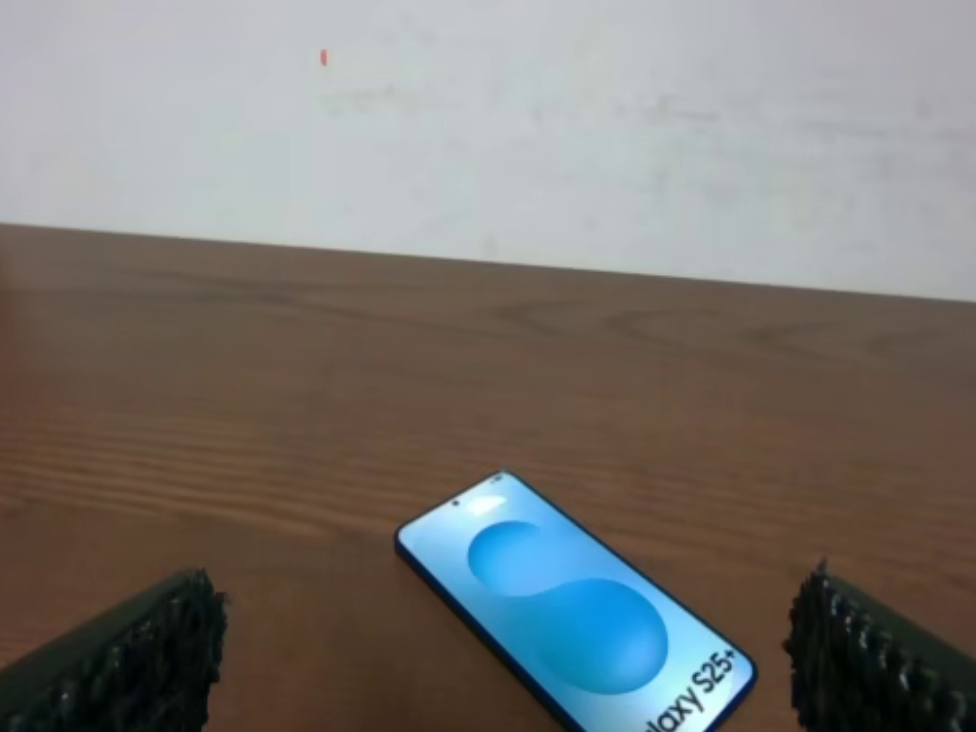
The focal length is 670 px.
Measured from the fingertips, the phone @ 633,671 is 19.2 cm away.
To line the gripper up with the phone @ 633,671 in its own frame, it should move 4.8 cm to the right and 14.8 cm down.
